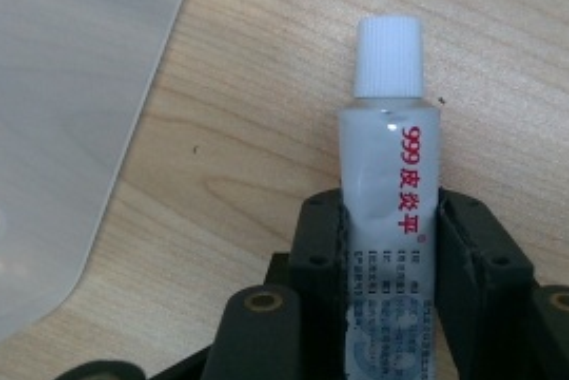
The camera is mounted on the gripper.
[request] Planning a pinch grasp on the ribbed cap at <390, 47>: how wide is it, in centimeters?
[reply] Approximately 1.1 cm
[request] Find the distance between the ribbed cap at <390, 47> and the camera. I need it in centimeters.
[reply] Approximately 8.1 cm
